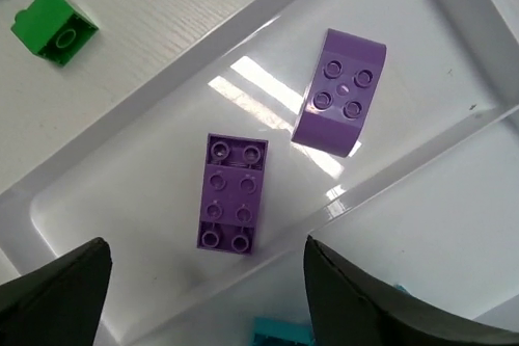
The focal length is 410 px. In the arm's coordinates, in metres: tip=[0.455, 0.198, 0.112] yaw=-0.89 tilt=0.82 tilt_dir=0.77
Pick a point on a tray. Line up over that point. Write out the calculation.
Tray: at (464, 94)
Spot straight below the gripper: (223, 225)
Gap right in the picture ~ 0.129 m
Gap up in the picture ~ 0.072 m
Picture right, in the arm's axes = (cos(yaw), sin(yaw)) = (cos(-0.89), sin(-0.89)) = (0.629, -0.777)
Picture up, in the arm's axes = (-sin(yaw), cos(yaw)) = (0.777, 0.629)
Move = gap right * picture right + gap up * picture up = 0.129 * (0.629, -0.777) + 0.072 * (0.777, 0.629) = (0.137, -0.055) m
Goal = tip + move = (0.455, 0.198) + (0.137, -0.055) = (0.592, 0.143) m
Distance to move = sqrt(0.137**2 + (-0.055)**2) = 0.148 m
Lined up already (within 0.02 m)? 0.148 >= 0.02, so no
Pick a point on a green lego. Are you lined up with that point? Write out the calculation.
Green lego: at (51, 28)
Spot straight below the gripper: (223, 225)
Gap right in the picture ~ -0.089 m
Gap up in the picture ~ 0.102 m
Picture right, in the arm's axes = (cos(yaw), sin(yaw)) = (cos(-0.89), sin(-0.89)) = (0.629, -0.777)
Picture up, in the arm's axes = (-sin(yaw), cos(yaw)) = (0.777, 0.629)
Move = gap right * picture right + gap up * picture up = -0.089 * (0.629, -0.777) + 0.102 * (0.777, 0.629) = (0.023, 0.133) m
Goal = tip + move = (0.455, 0.198) + (0.023, 0.133) = (0.478, 0.331) m
Distance to move = sqrt(0.023**2 + 0.133**2) = 0.135 m
Lined up (within 0.02 m)? 0.135 >= 0.02, so no
